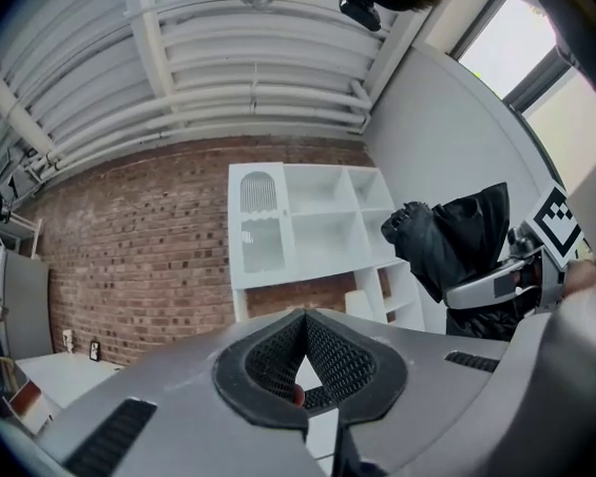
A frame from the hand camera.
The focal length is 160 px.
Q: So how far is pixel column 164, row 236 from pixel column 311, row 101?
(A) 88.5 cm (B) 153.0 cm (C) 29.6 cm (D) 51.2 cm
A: B
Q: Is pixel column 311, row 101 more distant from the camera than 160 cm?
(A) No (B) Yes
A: A
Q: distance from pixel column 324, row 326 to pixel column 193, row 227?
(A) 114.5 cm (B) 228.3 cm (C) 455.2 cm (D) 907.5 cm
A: A
